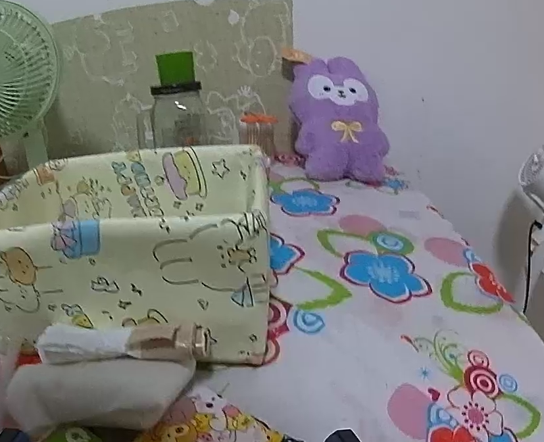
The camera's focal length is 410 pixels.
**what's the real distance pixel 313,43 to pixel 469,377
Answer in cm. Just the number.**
57.6

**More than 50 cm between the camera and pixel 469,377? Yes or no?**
no

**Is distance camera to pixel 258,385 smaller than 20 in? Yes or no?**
yes

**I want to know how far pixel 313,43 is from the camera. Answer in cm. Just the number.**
64.6

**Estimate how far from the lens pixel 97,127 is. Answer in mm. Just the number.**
677

